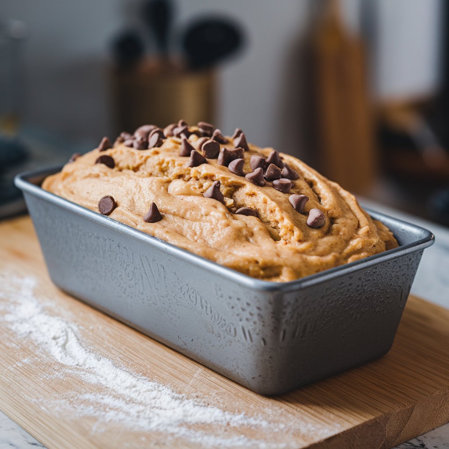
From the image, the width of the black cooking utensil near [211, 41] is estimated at 7.4 centimeters.
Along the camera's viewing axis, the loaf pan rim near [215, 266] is 54.4 centimeters out.
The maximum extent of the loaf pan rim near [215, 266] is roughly 22.5 centimeters.
